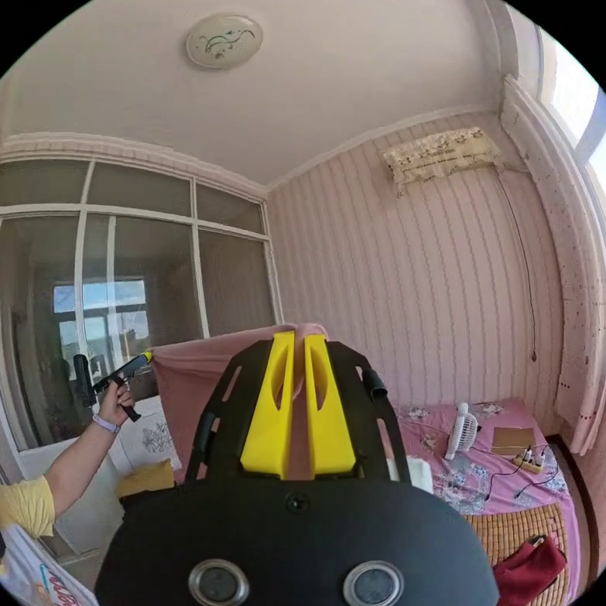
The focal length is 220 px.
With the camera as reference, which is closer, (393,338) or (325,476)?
(325,476)

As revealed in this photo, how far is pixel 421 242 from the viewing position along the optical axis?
4.905 ft

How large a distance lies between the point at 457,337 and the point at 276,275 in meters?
1.770

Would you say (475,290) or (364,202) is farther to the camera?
(364,202)

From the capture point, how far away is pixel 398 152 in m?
1.386

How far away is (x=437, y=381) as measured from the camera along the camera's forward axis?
4.696 feet

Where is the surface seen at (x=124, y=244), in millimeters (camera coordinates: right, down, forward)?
(-1252, -458, 1218)

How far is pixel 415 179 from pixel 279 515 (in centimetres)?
188.2

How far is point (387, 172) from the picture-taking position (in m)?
1.602

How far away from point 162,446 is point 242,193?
2326 mm

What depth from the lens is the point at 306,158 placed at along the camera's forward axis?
6.383ft

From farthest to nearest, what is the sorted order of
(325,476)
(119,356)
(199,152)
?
(199,152), (119,356), (325,476)

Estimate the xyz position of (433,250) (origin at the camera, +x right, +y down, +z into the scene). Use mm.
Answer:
(963, -415, 1450)

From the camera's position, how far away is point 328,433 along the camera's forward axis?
61 mm

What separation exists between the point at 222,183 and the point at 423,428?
8.727ft

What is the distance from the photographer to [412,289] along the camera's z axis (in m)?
1.555

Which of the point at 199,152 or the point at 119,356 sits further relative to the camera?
the point at 199,152

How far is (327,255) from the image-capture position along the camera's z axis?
195.5cm

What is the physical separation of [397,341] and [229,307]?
4.803 feet

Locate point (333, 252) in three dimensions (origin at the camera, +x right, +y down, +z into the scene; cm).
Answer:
(27.3, -45.0, 191.5)

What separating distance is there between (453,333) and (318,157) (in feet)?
6.497

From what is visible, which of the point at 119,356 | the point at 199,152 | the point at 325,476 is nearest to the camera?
the point at 325,476

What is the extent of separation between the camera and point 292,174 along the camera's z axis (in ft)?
6.964
